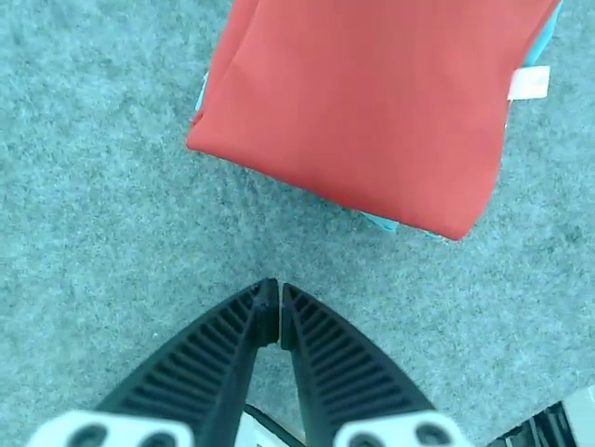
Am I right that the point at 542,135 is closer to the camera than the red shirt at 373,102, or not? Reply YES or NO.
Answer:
NO
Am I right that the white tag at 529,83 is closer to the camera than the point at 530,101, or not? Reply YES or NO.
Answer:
YES
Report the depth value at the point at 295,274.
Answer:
~26.2 centimetres
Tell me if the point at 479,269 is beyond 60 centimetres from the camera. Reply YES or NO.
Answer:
NO
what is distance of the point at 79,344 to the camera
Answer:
~24.4 centimetres
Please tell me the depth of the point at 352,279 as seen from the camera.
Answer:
~26.6 centimetres
